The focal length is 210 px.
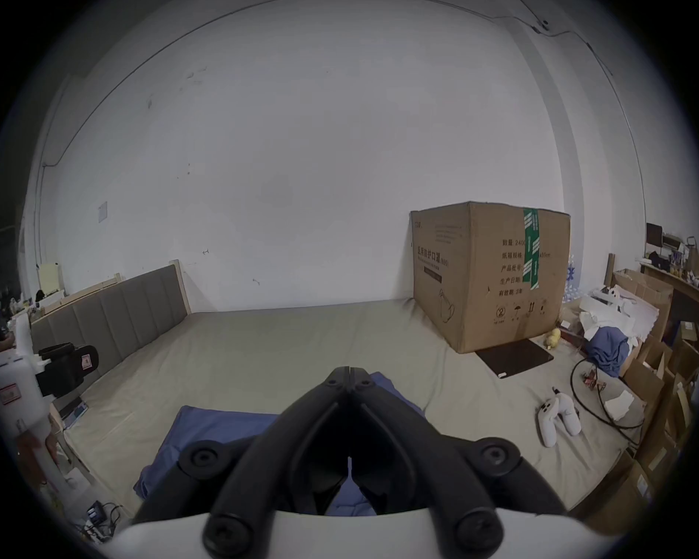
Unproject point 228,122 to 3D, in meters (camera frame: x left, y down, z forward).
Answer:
(0.735, -0.963, 0.914)

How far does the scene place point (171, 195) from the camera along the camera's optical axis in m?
1.00

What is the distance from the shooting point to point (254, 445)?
4.9cm

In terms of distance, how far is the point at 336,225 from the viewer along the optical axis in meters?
1.11

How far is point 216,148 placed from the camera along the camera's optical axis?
3.136 feet

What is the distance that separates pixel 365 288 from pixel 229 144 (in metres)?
1.20

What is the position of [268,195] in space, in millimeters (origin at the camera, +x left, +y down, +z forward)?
(446, -465, 1054)

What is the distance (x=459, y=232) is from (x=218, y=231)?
4.063ft

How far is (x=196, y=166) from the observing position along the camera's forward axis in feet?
3.19

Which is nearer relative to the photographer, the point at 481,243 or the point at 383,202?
the point at 481,243

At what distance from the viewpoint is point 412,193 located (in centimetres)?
106.9

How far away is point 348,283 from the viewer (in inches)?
46.85

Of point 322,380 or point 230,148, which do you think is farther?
point 230,148

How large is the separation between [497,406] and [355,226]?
3.307ft

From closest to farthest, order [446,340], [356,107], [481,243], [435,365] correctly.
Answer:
[481,243]
[435,365]
[446,340]
[356,107]

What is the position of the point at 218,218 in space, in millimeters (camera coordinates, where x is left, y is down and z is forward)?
(782, -369, 1069)

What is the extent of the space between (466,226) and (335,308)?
2.533 ft

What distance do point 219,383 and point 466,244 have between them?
0.88 metres

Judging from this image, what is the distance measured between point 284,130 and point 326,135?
0.24 meters

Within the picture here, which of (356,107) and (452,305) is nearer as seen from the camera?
(452,305)

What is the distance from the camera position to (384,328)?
856mm

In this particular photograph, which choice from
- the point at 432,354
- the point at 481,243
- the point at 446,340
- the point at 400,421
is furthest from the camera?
the point at 446,340

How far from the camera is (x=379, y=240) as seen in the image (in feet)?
3.73
